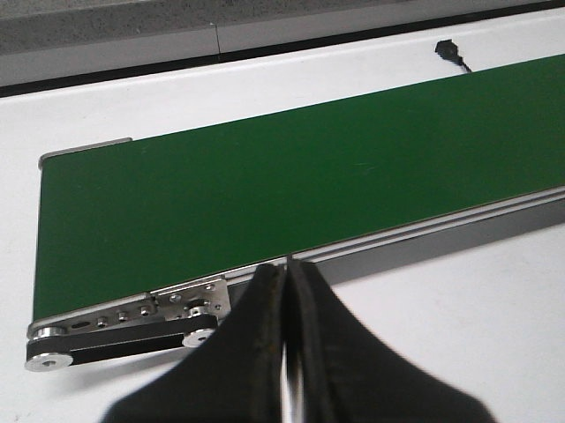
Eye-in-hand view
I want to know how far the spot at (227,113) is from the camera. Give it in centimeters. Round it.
That's 51 cm.
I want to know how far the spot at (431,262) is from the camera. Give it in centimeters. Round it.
That's 39 cm.
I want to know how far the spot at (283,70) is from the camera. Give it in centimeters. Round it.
That's 56 cm.
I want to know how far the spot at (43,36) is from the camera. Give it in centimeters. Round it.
That's 49 cm.
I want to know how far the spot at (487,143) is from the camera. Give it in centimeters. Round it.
That's 39 cm.
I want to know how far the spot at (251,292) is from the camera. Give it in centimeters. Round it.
That's 9 cm.
